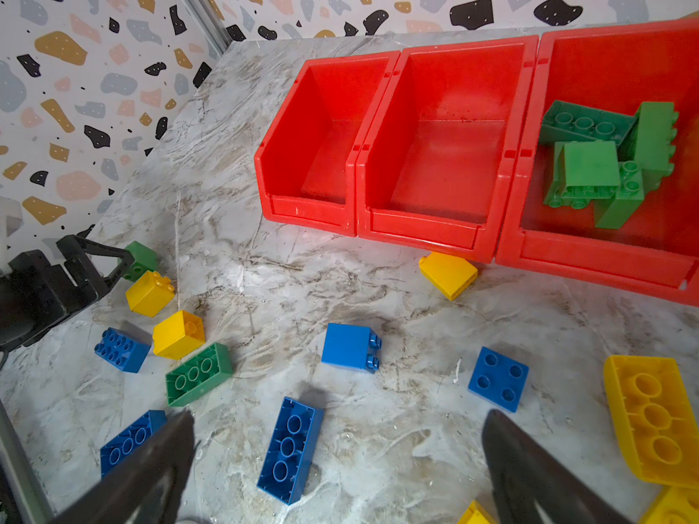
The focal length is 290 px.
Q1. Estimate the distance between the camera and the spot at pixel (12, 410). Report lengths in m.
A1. 0.382

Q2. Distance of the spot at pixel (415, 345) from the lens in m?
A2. 0.257

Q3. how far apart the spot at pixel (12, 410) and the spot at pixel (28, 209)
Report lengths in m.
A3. 0.303

